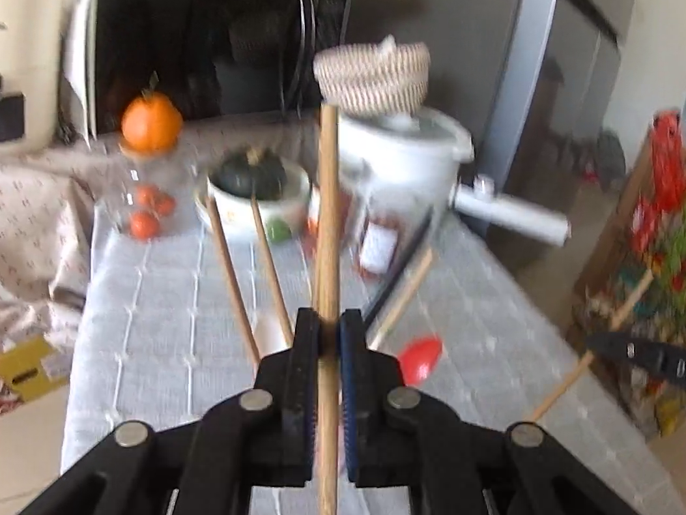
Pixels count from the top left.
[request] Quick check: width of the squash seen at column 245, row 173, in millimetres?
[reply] 99
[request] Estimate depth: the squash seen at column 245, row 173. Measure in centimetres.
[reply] 53.4
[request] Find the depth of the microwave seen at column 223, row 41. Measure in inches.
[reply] 22.0
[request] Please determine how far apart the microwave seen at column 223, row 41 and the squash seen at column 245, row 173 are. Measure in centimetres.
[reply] 21.8
